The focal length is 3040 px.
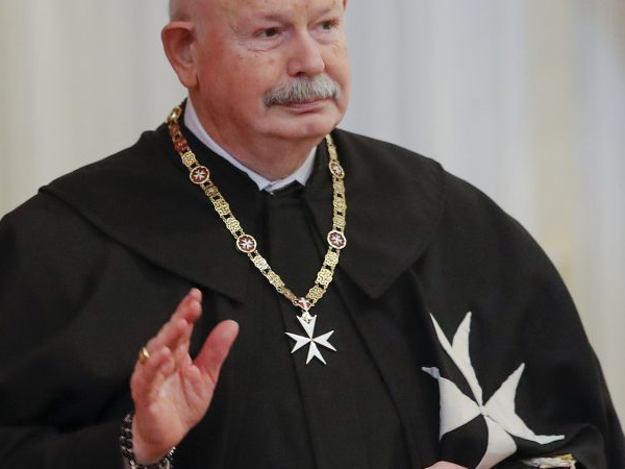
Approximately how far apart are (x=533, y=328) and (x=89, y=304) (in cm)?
121

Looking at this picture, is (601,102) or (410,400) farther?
(601,102)

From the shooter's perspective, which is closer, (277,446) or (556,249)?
(277,446)

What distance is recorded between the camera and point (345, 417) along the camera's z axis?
21.5 ft

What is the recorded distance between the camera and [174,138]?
7.15 m

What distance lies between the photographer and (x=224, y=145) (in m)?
7.04

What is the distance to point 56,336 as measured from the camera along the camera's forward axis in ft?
21.2

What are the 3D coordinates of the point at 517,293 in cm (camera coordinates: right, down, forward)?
(49, 14, 726)

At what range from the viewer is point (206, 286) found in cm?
667

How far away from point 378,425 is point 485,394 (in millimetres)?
446

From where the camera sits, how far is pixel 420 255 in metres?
7.10

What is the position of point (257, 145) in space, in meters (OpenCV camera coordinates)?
(-0.12, -0.20, 6.91)

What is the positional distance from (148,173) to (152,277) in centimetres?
41

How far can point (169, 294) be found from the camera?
6668 mm

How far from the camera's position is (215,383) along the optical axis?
598cm

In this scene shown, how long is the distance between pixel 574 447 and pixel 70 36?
157 inches

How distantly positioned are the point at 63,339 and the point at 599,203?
16.3 ft

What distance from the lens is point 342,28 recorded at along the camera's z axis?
273 inches

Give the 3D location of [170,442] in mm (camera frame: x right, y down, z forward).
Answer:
(-276, 404, 5907)

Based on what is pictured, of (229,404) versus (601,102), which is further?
(601,102)

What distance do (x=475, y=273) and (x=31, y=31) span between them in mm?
3376
